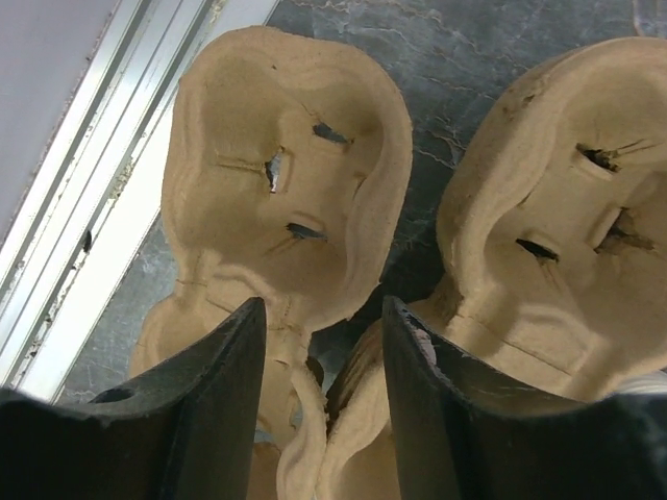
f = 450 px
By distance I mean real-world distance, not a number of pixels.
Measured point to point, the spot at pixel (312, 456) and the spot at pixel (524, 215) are 5.2 in apart.
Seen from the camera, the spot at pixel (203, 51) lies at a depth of 6.8 in.
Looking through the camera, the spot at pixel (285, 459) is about 7.1 in away.
